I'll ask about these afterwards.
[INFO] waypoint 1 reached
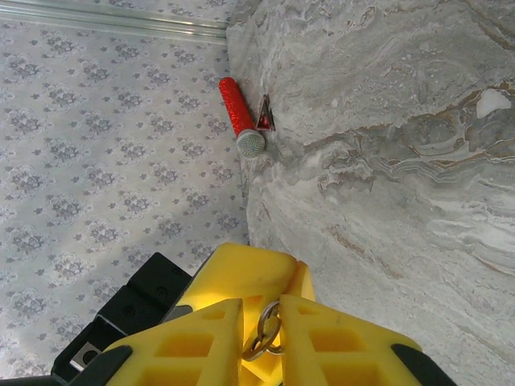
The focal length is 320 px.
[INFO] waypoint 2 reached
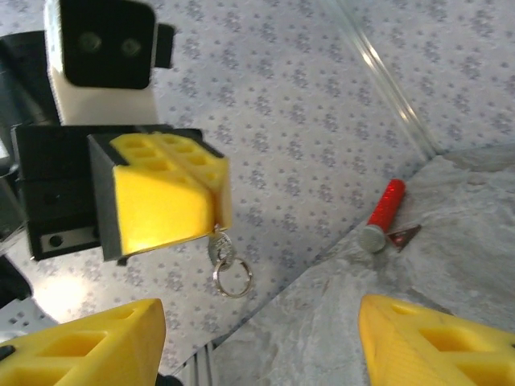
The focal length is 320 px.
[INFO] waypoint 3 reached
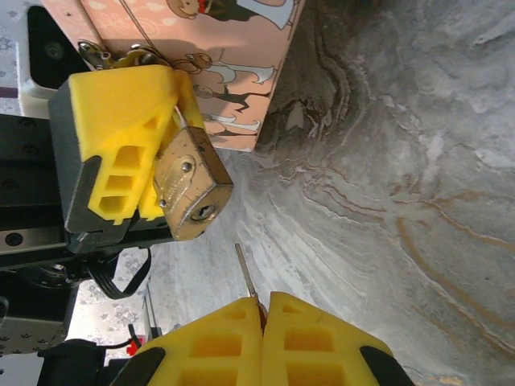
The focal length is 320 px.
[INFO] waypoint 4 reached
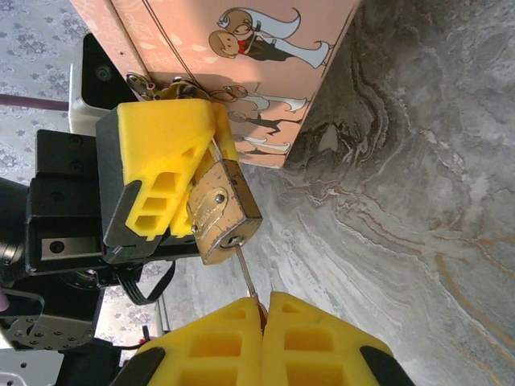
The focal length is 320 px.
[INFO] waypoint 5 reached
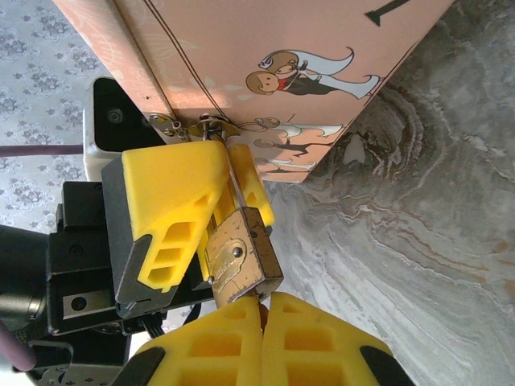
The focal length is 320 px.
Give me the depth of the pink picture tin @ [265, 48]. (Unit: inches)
3.1 inches
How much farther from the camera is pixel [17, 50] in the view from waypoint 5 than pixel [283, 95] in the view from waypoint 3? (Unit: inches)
15.7 inches
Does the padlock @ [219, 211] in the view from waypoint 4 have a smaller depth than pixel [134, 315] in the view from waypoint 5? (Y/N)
Y
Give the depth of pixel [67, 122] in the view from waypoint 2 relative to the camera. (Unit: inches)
6.0 inches
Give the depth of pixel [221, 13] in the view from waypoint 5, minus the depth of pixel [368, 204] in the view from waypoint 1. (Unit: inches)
-10.3 inches
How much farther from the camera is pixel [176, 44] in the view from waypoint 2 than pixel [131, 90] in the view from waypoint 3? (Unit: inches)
23.3 inches
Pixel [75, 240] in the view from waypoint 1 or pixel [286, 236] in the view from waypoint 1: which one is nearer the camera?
pixel [286, 236] in the view from waypoint 1
